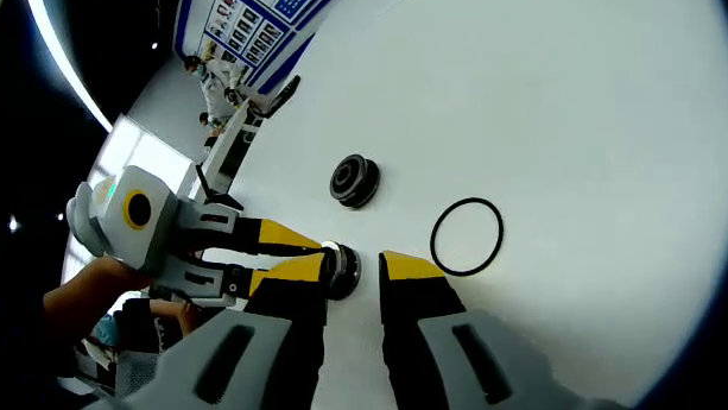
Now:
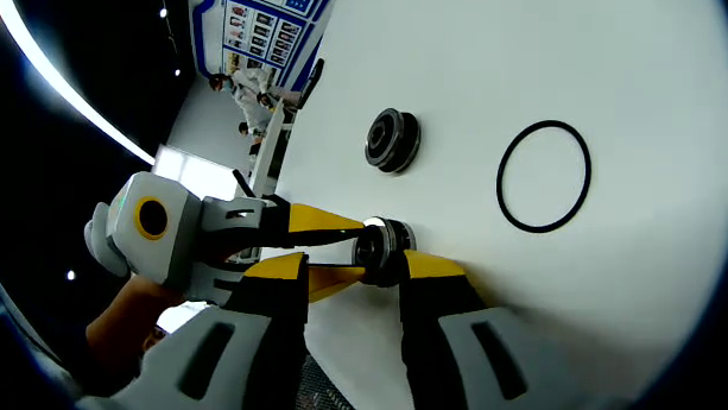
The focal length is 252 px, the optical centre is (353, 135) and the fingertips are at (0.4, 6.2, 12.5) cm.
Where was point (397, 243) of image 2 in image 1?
[346, 266]
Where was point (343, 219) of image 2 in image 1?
[305, 238]
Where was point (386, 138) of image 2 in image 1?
[350, 179]
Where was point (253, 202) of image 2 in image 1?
[227, 210]
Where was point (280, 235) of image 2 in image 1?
[249, 243]
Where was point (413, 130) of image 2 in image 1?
[374, 177]
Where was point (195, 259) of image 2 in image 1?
[168, 251]
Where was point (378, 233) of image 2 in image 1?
[333, 255]
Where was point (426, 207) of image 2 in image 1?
[374, 240]
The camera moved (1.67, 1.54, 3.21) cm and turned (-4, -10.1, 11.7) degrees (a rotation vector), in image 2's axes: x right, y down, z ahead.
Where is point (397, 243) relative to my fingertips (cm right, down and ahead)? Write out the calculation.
Match in image 1: (346, 266)
Lens distortion: small
Without the rotation = (346, 266) rotated by (4, 10.1, -11.7) degrees = (415, 241)
Parallax in x = 415 - 397 = 18 px
Pixels from centre = 415 - 353 = 62 px
Depth = (focal length * move right - pixels from centre * move ahead) / parallax = (252 * 1.67 - 62 * 3.21) / 18 = (420.84 - 199.02) / 18 = 221.82 / 18 = 12.3 cm
Right of the camera ≈ 2.3 cm
Down from the camera ≈ 5.7 cm
From the fingertips = (right, down, depth) - fingertips = (2.3, 5.7, 12.3) - (0.4, 6.2, 12.5) = (1.9, -0.5, -0.2) cm
Between the fingers? yes
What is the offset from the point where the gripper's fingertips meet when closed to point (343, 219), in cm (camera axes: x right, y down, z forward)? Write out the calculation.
Match in image 1: (305, 238)
Lens distortion: too large to triangulate
Depth by eye ≈ 14.5 cm
Right of the camera ≈ -0.6 cm
Down from the camera ≈ 5.0 cm
From the fingertips = (right, down, depth) - fingertips = (-0.6, 5.0, 14.5) - (0.4, 6.2, 12.5) = (-1.0, -1.2, 2.0) cm
Between the fingers? no
